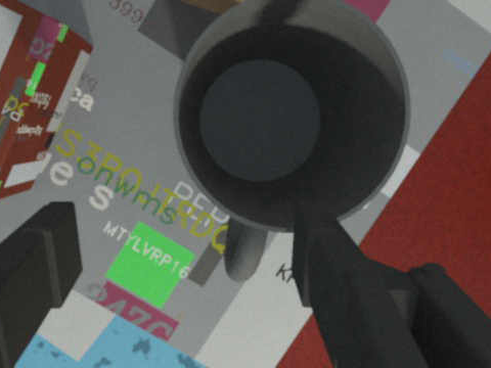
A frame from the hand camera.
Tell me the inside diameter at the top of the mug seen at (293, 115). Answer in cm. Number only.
7.4
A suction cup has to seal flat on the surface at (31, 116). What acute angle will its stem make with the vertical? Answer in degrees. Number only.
90
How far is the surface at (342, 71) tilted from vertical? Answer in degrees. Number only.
5
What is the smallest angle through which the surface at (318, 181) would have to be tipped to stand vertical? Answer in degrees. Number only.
6
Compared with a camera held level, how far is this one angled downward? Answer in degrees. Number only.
81
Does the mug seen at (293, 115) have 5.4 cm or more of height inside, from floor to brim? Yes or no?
yes
